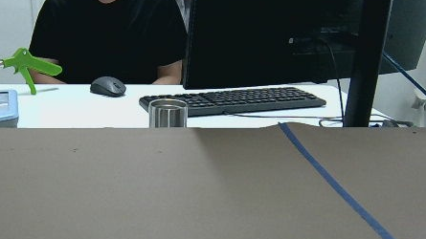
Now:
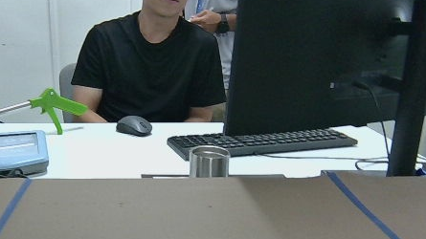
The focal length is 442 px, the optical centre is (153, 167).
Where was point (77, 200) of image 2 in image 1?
[32, 146]
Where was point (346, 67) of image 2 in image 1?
[304, 22]
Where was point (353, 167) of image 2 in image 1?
[316, 124]
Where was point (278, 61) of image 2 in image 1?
[235, 14]
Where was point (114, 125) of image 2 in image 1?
[88, 86]
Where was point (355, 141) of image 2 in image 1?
[324, 102]
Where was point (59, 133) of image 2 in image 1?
[33, 93]
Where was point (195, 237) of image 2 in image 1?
[141, 178]
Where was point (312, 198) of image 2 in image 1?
[260, 145]
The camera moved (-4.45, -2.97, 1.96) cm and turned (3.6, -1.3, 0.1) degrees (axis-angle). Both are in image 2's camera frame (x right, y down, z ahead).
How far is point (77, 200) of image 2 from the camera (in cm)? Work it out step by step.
In image 1: (32, 146)
Lens distortion: small
Without the rotation = (32, 146) rotated by (-3.6, 1.3, -0.1) degrees = (43, 174)
Parallax in x = 43 − 77 = -34 px
Pixels from centre = 43 − 153 = -110 px
Depth = (focal length × move right − pixels from centre × move ahead) / parallax = (442 × (-4.45) − (-110) × 1.96) / (-34) = (-1966.9 − (-215.6)) / (-34) = -1751.3 / (-34) = 51.5 cm
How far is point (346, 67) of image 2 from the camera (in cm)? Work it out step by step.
In image 1: (304, 22)
Lens distortion: small
Without the rotation = (304, 22) rotated by (-3.6, 1.3, -0.1) degrees = (312, 51)
Parallax in x = 312 − 346 = -34 px
Pixels from centre = 312 − 153 = 159 px
Depth = (focal length × move right − pixels from centre × move ahead) / parallax = (442 × (-4.45) − 159 × 1.96) / (-34) = (-1966.9 − 311.64) / (-34) = -2278.54 / (-34) = 67.0 cm
